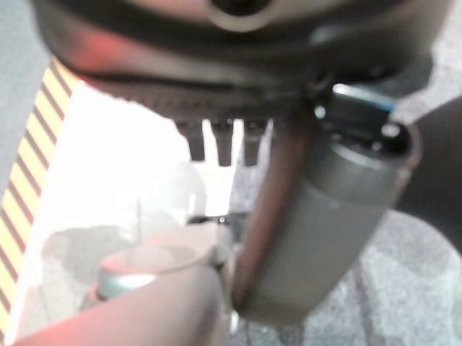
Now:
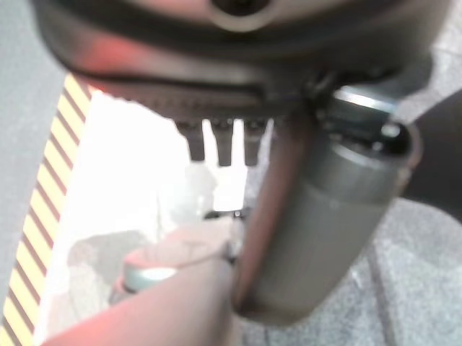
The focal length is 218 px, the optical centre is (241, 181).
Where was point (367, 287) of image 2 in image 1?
[351, 295]
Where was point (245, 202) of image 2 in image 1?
[230, 207]
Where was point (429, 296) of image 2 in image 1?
[412, 304]
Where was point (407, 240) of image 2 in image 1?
[391, 248]
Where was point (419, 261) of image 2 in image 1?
[402, 269]
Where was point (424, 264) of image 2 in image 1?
[407, 272]
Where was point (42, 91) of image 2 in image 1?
[19, 86]
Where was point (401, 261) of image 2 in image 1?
[385, 269]
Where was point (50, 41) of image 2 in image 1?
on the gripper
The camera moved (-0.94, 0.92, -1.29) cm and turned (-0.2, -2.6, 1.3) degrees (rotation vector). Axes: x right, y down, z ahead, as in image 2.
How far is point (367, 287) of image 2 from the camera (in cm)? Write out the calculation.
In image 1: (351, 295)
Lens distortion: small
With the camera's turn undone = (351, 295) rotated by (0.2, 2.6, -1.3) degrees = (366, 294)
Parallax in y = 294 - 287 = 7 px, too small to triangulate
Depth by eye ≈ 49.9 cm
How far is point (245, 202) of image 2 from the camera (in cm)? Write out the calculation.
In image 1: (230, 207)
Lens distortion: small
With the camera's turn undone = (230, 207) rotated by (0.2, 2.6, -1.3) degrees = (240, 206)
Parallax in x = 240 - 245 = -5 px, too small to triangulate
Depth by eye ≈ 52.2 cm
